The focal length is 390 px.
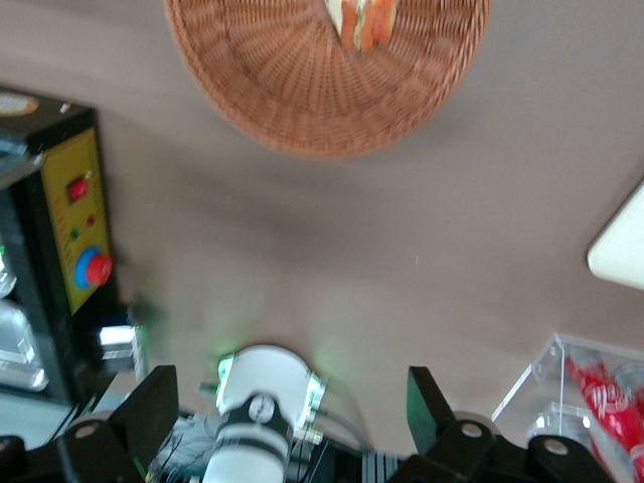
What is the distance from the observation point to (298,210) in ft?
1.741

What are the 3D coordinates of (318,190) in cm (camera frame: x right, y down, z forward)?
(-0.8, -7.3, 51.0)

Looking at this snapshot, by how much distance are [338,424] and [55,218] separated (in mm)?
618

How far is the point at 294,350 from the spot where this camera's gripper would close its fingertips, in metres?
0.549

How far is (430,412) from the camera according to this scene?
0.116 meters

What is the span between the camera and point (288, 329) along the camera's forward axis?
659 millimetres

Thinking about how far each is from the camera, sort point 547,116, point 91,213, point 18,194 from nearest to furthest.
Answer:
point 18,194 → point 547,116 → point 91,213

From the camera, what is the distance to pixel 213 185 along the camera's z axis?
20.55 inches

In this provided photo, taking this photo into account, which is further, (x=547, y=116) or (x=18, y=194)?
(x=547, y=116)

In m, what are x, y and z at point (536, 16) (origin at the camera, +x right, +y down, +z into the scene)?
(0.208, -0.226, 0.381)

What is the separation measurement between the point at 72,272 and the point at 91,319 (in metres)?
0.121

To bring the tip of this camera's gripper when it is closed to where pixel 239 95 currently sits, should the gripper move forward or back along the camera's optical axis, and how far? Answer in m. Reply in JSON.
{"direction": "forward", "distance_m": 0.253}

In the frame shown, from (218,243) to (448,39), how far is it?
391 mm

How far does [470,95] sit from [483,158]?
0.077 m

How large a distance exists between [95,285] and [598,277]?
70.2cm

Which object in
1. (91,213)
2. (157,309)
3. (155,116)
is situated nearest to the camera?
(155,116)

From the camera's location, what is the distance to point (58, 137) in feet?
1.381

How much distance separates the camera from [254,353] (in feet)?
2.184

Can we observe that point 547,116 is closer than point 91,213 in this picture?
Yes

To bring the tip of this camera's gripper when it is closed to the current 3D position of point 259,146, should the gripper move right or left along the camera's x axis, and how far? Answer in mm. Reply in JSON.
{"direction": "left", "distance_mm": 69}

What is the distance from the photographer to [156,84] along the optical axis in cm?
45.5

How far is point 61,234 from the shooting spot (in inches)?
18.01

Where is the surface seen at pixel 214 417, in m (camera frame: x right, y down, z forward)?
(-0.235, 0.365, 0.832)

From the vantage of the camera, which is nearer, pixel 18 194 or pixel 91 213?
pixel 18 194

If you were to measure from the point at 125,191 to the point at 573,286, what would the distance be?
0.645 metres

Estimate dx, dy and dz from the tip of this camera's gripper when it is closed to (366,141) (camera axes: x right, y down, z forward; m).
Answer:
(0.057, -0.166, 0.256)

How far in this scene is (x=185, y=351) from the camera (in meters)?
0.719
